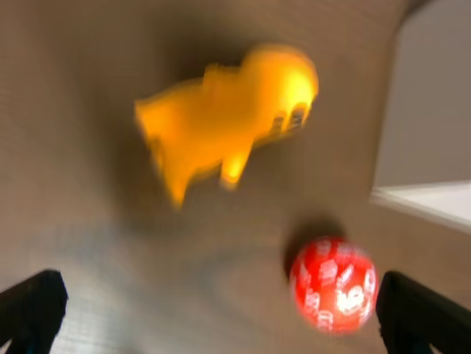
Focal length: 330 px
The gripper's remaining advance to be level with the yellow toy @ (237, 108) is 0.15 metres.
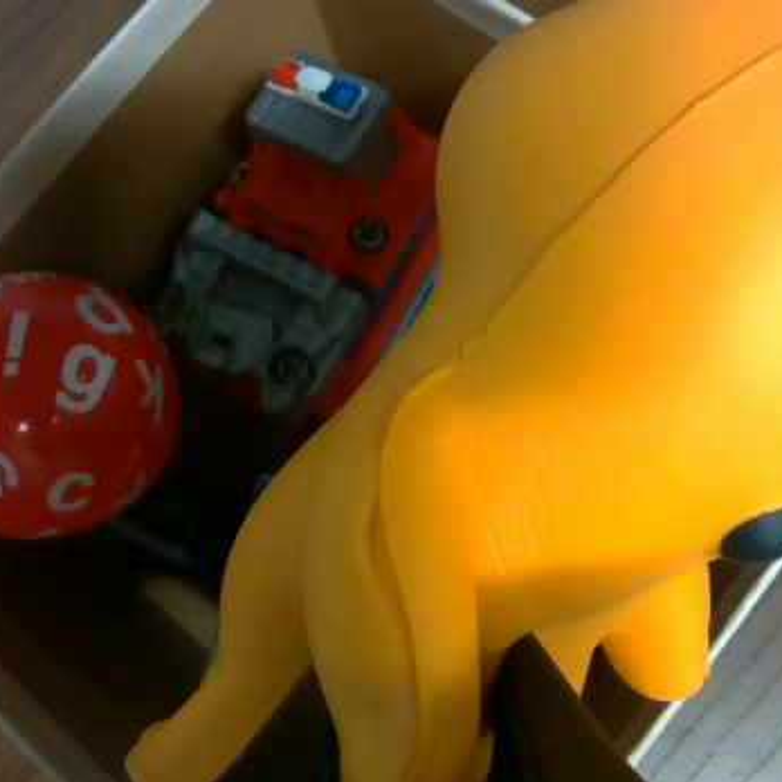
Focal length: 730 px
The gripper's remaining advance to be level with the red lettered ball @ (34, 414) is 0.07 metres.
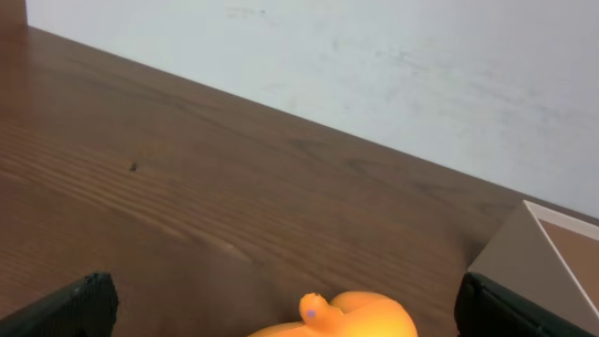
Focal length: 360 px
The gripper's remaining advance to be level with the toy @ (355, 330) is 0.07 metres.
